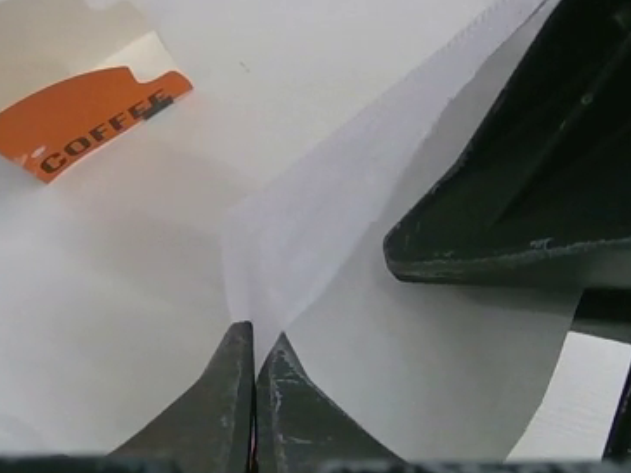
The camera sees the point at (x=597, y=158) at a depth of thirteen centimetres.
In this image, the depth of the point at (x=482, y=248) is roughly fifteen centimetres.
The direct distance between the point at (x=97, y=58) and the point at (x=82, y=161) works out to ten centimetres.
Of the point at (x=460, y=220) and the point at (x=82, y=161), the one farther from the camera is the point at (x=82, y=161).
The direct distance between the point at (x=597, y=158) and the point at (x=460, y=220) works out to three centimetres.
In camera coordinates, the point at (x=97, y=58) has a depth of forty centimetres.
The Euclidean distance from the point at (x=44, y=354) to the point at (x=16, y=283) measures five centimetres.
